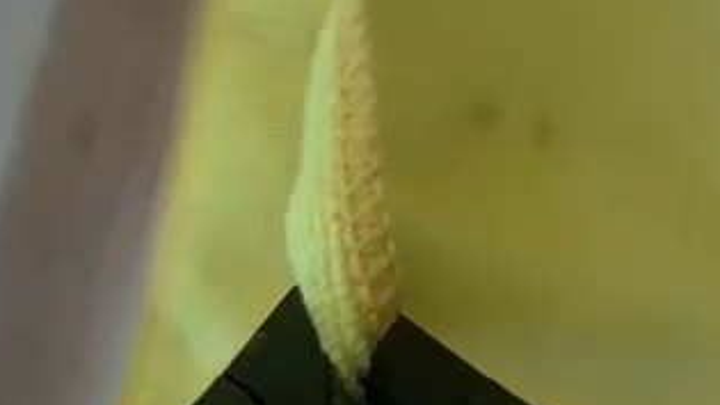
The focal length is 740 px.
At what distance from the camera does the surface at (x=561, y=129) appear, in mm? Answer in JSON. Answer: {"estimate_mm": 165}
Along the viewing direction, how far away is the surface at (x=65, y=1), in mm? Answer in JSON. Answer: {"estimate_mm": 177}
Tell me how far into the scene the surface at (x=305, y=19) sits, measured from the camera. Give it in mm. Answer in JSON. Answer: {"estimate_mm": 170}
